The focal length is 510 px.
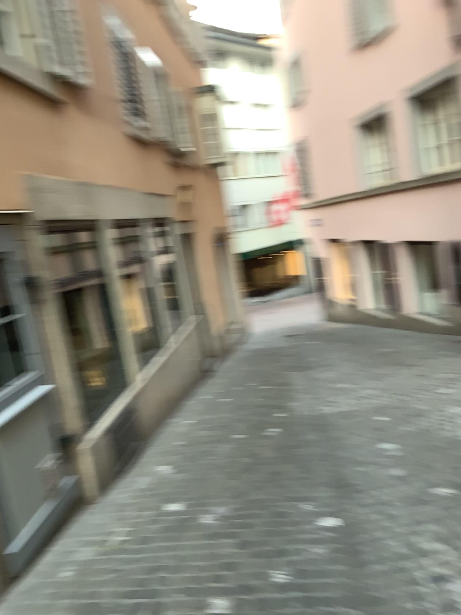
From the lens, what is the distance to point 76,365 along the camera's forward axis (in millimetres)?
4055

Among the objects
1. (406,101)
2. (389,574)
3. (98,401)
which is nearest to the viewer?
(389,574)

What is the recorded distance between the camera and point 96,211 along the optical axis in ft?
15.6

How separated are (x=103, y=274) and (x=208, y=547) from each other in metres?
2.76

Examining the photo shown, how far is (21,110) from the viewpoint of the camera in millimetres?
3592

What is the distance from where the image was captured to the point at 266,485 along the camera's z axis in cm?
369

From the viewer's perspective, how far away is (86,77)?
482 cm

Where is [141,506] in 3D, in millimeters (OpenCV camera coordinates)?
(-630, 1412, 3602)

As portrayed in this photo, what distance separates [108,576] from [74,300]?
2.15 meters

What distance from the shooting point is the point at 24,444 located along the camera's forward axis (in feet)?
10.0

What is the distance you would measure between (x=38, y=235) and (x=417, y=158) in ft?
8.79

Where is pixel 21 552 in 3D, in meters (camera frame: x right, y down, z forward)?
(-1.18, 1.39, 2.89)

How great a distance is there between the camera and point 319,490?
3.51 metres

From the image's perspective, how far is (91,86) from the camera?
193 inches

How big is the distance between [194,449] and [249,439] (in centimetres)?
51

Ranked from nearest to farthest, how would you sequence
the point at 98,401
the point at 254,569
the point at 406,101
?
the point at 254,569, the point at 406,101, the point at 98,401

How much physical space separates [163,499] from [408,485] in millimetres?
1690

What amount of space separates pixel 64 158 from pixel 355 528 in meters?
3.47

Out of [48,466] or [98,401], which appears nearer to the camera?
[48,466]

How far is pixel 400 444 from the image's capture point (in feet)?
13.4

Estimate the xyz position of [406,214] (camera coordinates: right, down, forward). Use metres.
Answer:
(1.56, -0.82, 4.58)

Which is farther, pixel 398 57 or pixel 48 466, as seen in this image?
pixel 398 57

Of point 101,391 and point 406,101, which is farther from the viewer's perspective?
point 101,391
